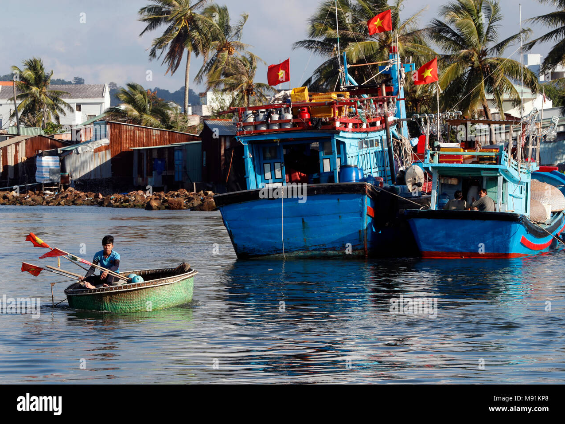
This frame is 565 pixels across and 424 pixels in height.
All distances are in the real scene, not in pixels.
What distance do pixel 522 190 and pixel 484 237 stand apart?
3.25m

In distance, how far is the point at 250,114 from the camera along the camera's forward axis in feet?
68.7

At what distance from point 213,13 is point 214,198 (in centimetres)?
4918

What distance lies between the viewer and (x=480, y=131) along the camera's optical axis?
37684mm

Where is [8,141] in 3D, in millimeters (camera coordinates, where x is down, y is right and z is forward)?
(-6344, -24579, 65133)

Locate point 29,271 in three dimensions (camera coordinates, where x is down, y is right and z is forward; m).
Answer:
(1.11, -4.72, 13.57)

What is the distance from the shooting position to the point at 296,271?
752 inches

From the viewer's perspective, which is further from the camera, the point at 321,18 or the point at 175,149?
the point at 175,149

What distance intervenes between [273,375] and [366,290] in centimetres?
743

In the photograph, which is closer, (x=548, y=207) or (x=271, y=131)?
(x=271, y=131)

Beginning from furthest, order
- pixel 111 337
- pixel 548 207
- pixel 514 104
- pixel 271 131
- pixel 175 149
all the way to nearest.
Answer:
pixel 175 149 → pixel 514 104 → pixel 548 207 → pixel 271 131 → pixel 111 337

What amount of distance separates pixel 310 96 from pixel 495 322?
35.7ft

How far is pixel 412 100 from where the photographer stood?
152 feet

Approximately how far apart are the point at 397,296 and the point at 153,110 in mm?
54986

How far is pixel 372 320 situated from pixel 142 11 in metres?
57.2

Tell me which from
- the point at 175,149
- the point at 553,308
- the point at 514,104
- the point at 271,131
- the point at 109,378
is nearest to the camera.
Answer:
the point at 109,378

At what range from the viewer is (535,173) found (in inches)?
1113

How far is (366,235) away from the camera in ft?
66.6

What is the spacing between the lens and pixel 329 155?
827 inches

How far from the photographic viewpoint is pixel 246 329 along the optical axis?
11867mm

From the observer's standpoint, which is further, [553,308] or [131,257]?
[131,257]

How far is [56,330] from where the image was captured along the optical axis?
468 inches

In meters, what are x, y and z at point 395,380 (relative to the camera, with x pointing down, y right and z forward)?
(2.04, 1.37, 8.81)
